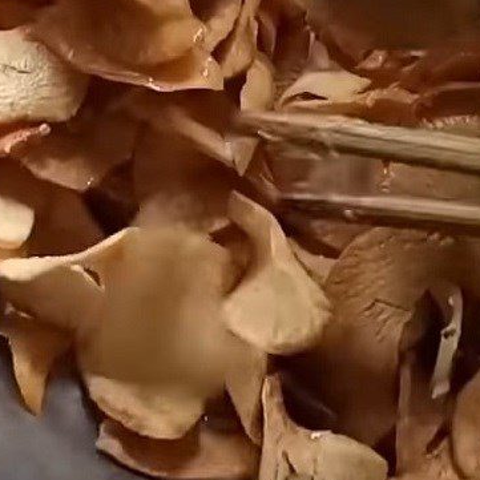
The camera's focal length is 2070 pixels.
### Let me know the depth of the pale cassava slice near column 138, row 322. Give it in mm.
Depth: 583 mm.

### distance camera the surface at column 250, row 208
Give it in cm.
About 59.7 cm from the camera.

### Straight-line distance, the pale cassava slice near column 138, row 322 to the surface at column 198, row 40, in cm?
Best guess: 8.3 cm.

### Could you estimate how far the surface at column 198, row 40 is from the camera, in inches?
Roughly 23.8 in from the viewpoint.

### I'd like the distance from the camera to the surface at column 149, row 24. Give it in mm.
Around 597 mm.

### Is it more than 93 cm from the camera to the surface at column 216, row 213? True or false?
false

